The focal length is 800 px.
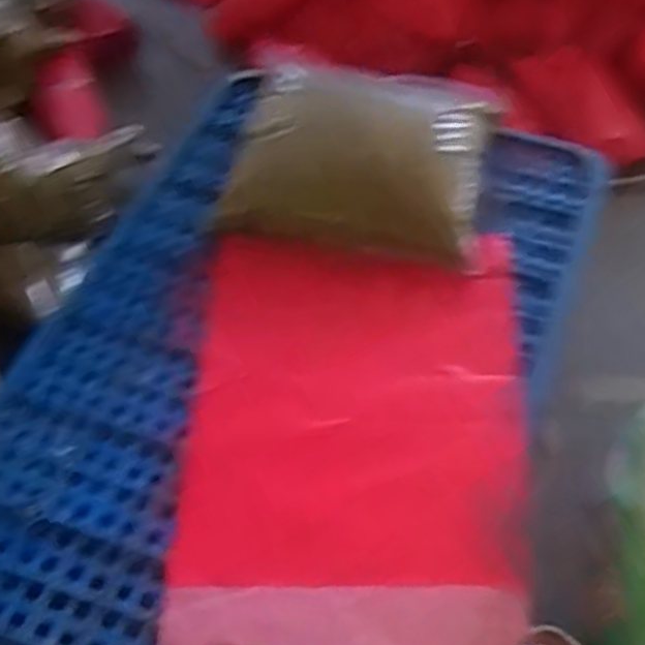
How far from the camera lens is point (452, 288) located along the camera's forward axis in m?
0.661

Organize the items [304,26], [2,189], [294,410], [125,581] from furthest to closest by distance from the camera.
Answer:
1. [304,26]
2. [2,189]
3. [294,410]
4. [125,581]

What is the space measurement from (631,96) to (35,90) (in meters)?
0.832

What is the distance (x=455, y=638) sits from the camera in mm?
512

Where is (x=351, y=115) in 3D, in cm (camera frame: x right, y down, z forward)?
(2.8, -18.3, 72.0)

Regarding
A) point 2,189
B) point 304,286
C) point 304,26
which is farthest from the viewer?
point 304,26

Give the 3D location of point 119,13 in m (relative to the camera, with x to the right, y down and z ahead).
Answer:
(-0.291, -0.449, 1.230)

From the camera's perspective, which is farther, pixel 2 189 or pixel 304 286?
pixel 2 189

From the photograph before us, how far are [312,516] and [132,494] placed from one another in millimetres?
131

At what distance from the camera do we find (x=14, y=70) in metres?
1.202

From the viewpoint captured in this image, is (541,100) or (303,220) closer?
(303,220)

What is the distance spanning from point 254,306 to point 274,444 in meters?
0.131

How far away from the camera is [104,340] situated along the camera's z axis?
0.673 m

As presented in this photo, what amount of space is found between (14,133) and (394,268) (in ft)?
1.912

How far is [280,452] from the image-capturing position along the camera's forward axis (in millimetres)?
600

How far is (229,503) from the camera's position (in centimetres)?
58.2

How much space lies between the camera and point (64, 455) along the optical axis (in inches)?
24.46

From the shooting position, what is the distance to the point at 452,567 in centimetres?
57.1

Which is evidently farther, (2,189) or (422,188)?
(2,189)

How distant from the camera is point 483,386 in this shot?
612mm

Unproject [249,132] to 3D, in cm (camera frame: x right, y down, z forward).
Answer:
(-6.4, -17.2, 74.9)

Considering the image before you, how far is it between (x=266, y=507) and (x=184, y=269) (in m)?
0.231

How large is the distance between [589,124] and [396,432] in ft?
2.423
